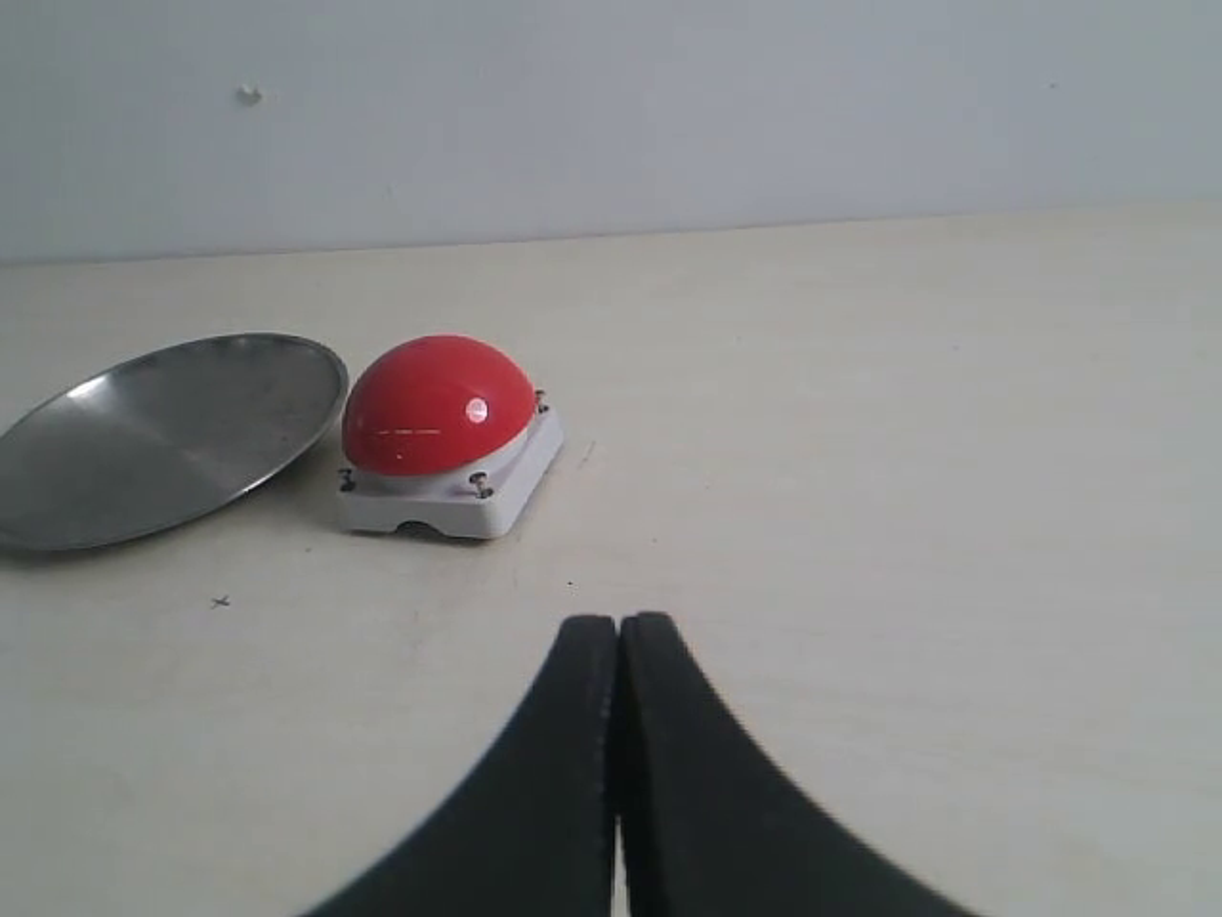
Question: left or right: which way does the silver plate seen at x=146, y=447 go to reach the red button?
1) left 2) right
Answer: 2)

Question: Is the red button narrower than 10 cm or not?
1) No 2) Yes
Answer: 2)

